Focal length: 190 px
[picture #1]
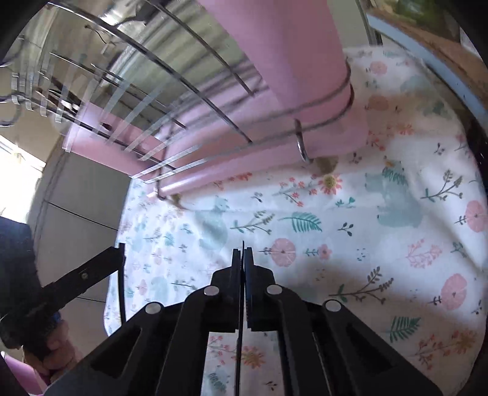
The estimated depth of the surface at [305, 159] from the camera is 0.121m.
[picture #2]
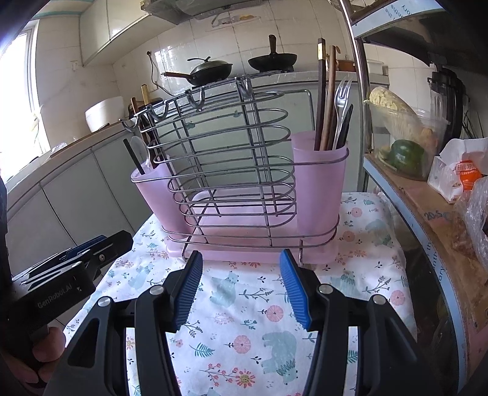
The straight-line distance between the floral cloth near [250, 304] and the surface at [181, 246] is 0.142m.
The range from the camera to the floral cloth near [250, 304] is 0.213m.
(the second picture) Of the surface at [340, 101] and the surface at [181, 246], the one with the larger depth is the surface at [181, 246].
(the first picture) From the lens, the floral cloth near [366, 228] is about 0.104m away.
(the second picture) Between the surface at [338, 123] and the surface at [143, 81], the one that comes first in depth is the surface at [338, 123].
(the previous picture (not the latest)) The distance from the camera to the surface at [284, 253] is 0.135m.
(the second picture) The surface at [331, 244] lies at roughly 0.224m from the camera.
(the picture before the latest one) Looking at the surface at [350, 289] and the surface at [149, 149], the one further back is the surface at [149, 149].
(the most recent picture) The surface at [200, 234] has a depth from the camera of 0.273m.
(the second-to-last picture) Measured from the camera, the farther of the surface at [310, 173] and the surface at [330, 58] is the surface at [310, 173].
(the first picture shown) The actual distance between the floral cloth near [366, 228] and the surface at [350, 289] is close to 0.041m.
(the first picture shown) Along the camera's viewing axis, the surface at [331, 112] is 0.099m out.
